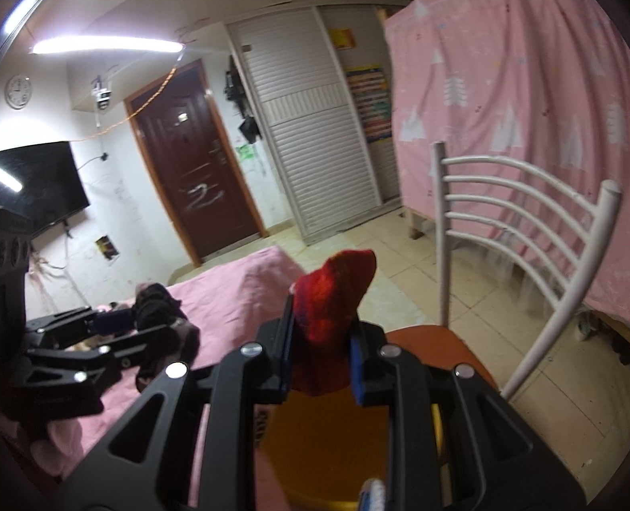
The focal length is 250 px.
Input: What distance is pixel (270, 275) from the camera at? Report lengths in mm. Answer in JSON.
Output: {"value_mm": 376}
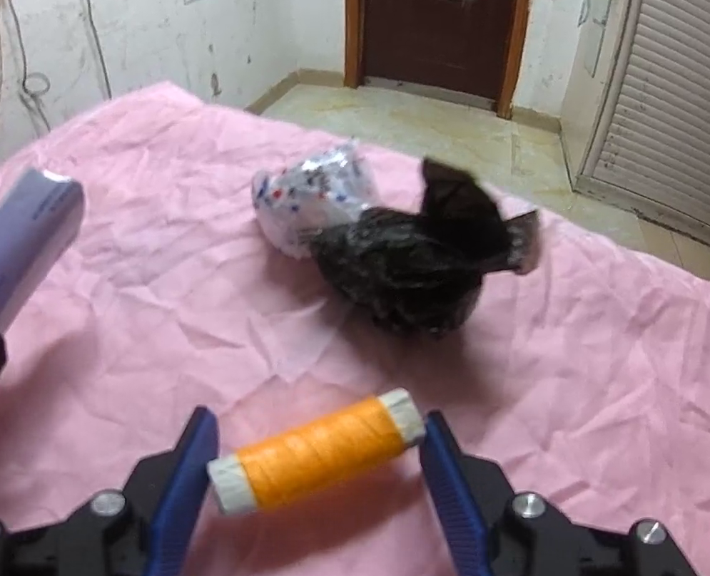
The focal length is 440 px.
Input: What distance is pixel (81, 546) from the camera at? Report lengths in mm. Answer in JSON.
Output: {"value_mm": 55}
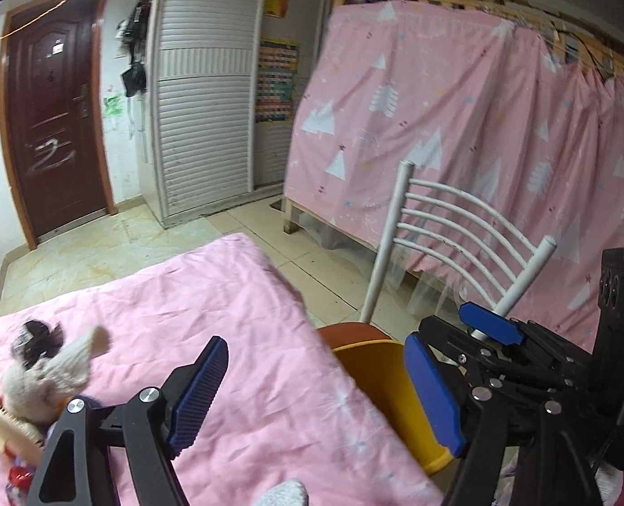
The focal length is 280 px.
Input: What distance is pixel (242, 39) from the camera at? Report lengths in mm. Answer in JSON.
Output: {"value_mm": 1413}
